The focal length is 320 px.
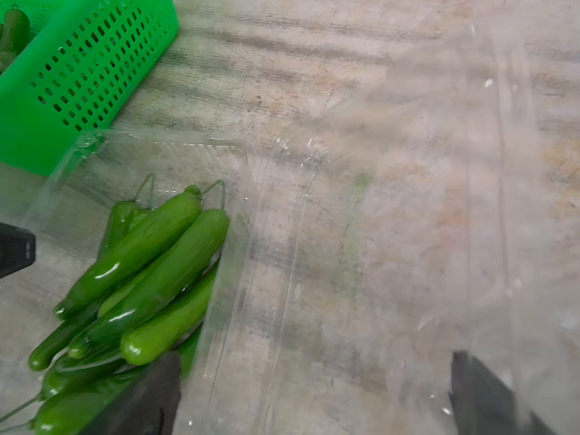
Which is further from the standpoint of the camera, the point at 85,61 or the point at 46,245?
the point at 46,245

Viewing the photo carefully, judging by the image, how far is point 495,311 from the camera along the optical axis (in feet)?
0.595

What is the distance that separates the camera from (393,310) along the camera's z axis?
0.636 ft

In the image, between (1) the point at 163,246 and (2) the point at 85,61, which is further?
(2) the point at 85,61

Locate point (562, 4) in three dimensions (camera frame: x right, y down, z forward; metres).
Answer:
(0.241, -0.175, 0.255)

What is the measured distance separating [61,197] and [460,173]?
31.8 centimetres

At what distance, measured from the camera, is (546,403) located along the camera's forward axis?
0.161m

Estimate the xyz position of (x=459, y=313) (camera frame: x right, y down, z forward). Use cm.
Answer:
(9.9, 5.1, 18.5)

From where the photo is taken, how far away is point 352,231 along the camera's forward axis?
0.717ft

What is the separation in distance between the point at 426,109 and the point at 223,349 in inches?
8.55

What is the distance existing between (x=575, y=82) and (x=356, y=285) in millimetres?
224

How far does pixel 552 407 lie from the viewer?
0.160 meters

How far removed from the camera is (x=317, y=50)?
29.3 cm

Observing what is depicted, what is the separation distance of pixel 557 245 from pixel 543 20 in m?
0.195

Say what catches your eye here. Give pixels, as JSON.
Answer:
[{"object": "clear lid", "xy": [502, 116]}]

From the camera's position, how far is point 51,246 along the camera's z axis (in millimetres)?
267

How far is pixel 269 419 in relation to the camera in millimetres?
187

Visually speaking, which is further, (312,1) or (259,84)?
(312,1)
